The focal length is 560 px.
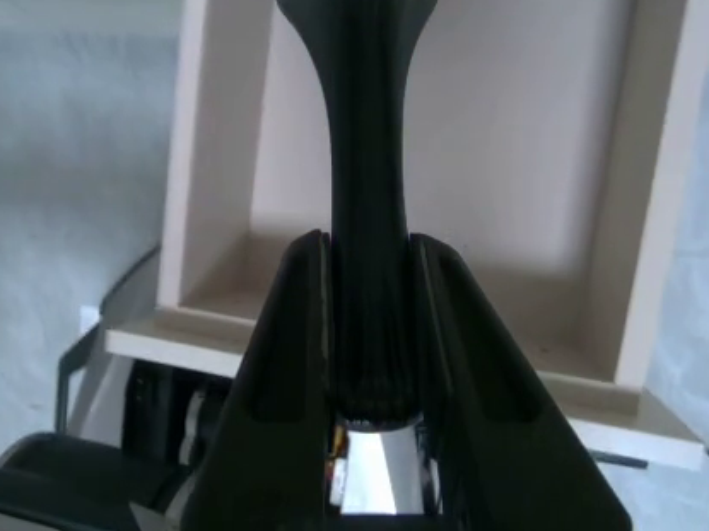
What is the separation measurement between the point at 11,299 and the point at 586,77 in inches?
45.20

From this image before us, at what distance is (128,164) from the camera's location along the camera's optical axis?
1.044 m

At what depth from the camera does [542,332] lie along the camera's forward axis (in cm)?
54.3

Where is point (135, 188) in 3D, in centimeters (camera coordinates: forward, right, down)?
(105.0, -42.1, -14.8)

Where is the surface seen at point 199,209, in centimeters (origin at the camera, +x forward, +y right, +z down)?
(44.8, -12.7, -4.6)

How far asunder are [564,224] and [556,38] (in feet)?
0.564

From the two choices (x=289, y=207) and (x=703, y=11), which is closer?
(x=703, y=11)

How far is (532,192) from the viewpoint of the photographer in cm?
54.1

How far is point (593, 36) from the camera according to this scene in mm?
511

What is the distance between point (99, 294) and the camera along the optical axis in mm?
1093

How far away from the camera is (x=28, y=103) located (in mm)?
1058

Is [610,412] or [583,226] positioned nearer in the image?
[610,412]

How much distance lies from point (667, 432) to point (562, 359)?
0.111 meters

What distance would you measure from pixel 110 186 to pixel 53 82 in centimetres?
22.7

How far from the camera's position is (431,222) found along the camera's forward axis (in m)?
0.559

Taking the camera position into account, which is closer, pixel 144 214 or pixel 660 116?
pixel 660 116

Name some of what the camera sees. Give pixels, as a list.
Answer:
- black utensil (363, 149)

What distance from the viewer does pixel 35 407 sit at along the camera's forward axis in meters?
1.172
